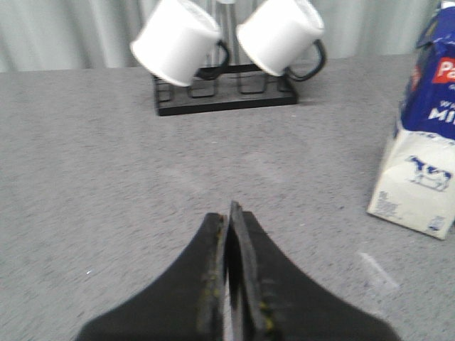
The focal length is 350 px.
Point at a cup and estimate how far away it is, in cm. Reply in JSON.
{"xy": [178, 37], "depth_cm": 43.0}
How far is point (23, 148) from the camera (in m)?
0.47
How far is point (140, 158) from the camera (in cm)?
45.5
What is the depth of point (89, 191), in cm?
40.7
